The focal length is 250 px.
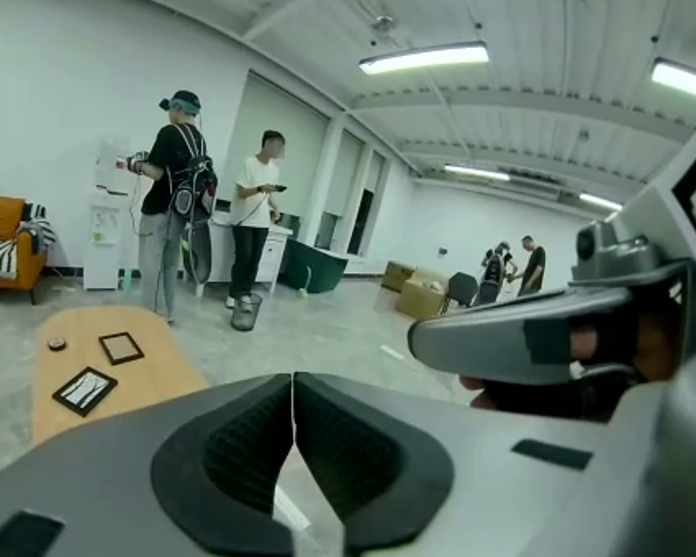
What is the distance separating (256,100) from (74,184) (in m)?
2.099

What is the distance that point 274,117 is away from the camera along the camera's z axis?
2.547 m

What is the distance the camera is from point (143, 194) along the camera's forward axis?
161.7cm

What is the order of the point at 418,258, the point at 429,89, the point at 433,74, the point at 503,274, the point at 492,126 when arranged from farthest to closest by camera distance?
the point at 418,258
the point at 503,274
the point at 492,126
the point at 429,89
the point at 433,74

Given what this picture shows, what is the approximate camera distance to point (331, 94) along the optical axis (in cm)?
275.2

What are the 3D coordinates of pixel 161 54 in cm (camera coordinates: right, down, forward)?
(-151.6, -196.4, 123.3)

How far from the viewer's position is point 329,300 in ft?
10.347

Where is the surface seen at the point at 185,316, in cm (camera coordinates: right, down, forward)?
(-123.1, 32.4, 163.0)

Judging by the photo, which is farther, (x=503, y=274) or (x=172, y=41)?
(x=503, y=274)

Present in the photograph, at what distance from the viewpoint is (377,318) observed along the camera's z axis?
3075 mm

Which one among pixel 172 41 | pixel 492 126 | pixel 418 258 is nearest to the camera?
pixel 172 41

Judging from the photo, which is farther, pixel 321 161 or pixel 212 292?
pixel 321 161

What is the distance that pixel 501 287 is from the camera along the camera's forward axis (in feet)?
13.771

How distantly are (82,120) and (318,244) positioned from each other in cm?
367.1

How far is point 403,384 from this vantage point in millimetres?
1827

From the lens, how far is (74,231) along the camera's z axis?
4.054 ft

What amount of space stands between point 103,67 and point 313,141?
2.696m

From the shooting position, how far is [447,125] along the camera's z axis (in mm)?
3289

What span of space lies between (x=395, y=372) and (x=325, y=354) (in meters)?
0.583

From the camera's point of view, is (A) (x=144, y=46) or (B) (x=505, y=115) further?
(B) (x=505, y=115)

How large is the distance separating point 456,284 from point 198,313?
11.136 ft

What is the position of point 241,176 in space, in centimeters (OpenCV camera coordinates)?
(-88.9, -88.4, 186.1)

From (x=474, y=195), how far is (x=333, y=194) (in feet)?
10.816
